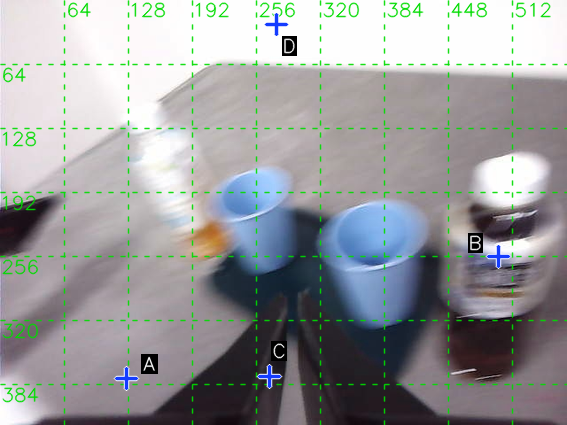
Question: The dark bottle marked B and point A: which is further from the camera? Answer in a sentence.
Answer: Between the dark bottle marked B and point A, the one lying at greater depth is point A.

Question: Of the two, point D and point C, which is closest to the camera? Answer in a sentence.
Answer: Comparing point D with point C, the nearer to the camera is point C.

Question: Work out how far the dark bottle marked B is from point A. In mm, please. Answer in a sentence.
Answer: Going straight from the dark bottle marked B to point A covers 391 mm.

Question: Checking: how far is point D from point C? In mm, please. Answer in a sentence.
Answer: Measured point to point, point D and point C are 905 mm apart.

